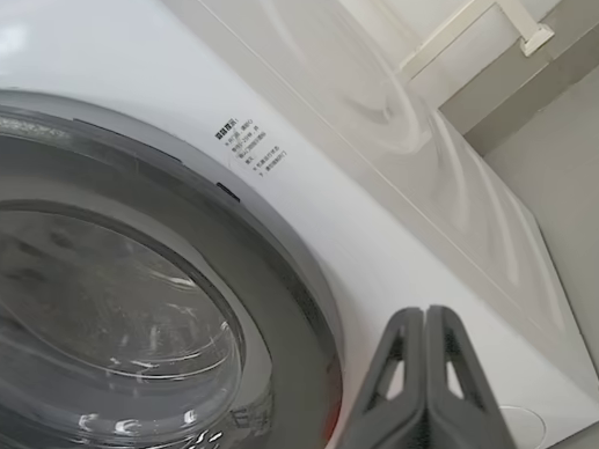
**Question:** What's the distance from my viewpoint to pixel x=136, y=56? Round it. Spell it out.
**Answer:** forty-three centimetres

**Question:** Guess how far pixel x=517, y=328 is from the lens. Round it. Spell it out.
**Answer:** fifty-one centimetres

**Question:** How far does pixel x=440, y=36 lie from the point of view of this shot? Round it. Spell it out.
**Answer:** one hundred thirty centimetres

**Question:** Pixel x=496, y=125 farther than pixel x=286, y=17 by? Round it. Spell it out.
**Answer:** sixty-six centimetres

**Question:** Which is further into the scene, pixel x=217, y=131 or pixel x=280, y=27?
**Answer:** pixel x=280, y=27

